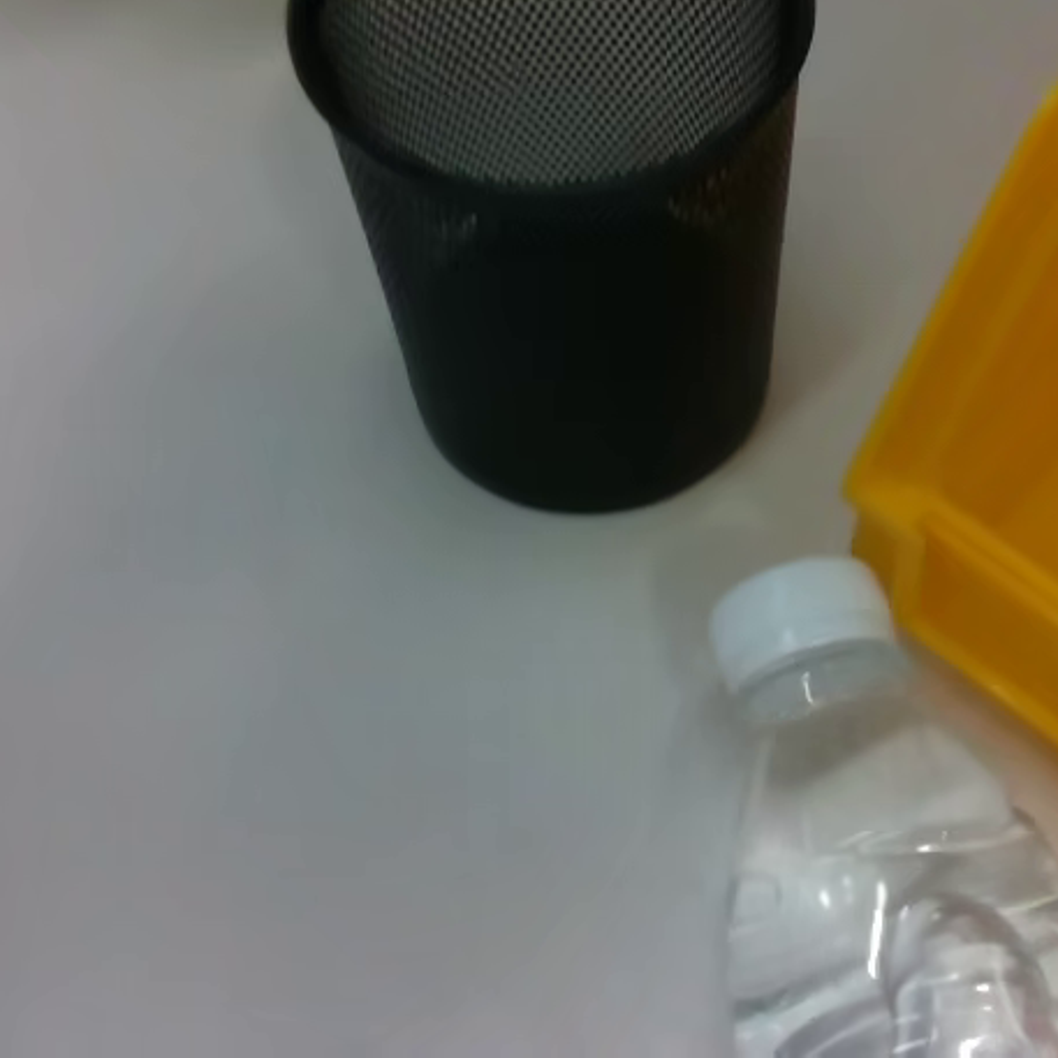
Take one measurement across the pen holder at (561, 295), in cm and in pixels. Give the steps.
True size ≈ 7.3 cm
Opposite edges: (364, 230), (783, 230)
Size in the image = 783 − 364 = 419 px
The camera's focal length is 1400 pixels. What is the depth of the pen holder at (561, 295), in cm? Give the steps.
Depth = focal length × true size / size in the image = 1400 × 7.3 / 419 = 24.4 cm
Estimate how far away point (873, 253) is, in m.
0.326
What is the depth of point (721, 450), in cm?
29.4
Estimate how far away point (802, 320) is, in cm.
31.6
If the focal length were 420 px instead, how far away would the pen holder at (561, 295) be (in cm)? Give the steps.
Depth = focal length × true size / size in the image = 420 × 7.3 / 419 = 7.3 cm
